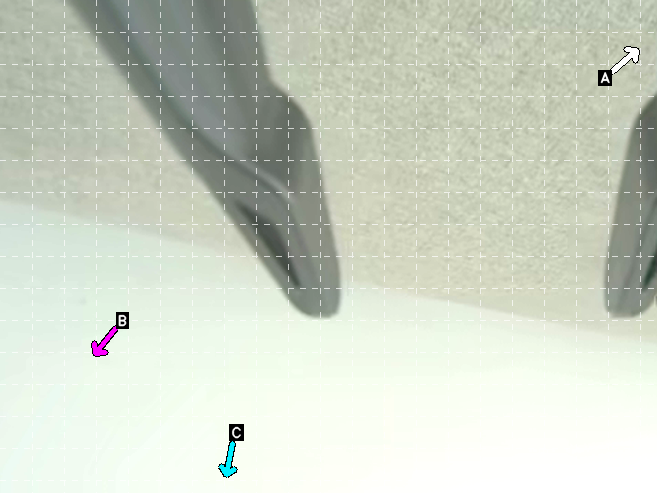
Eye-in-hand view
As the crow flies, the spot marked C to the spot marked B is 0.133 meters.
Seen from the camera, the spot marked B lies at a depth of 0.548 meters.
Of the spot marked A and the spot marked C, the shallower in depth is the spot marked A.
